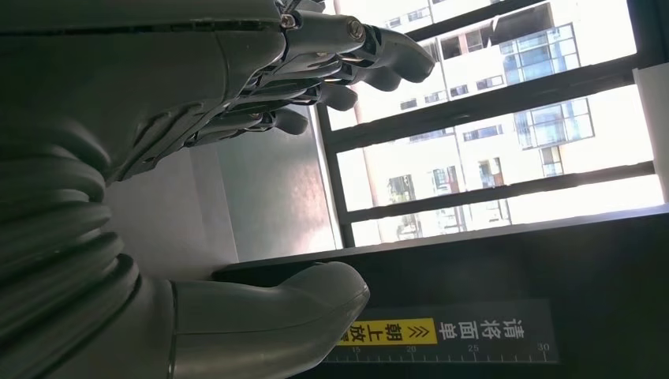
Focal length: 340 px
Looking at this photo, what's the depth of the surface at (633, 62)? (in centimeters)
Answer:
177.6 centimeters from the camera.
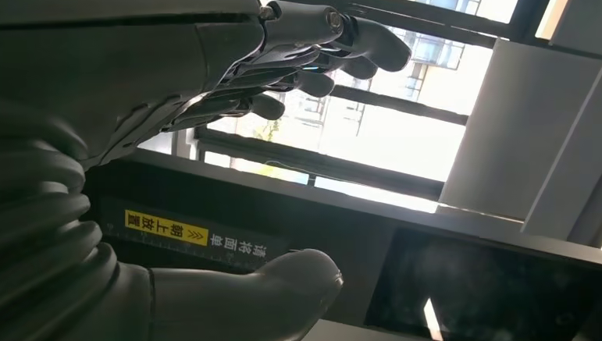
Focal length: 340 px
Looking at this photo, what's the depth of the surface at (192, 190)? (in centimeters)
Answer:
32.1 centimeters from the camera.
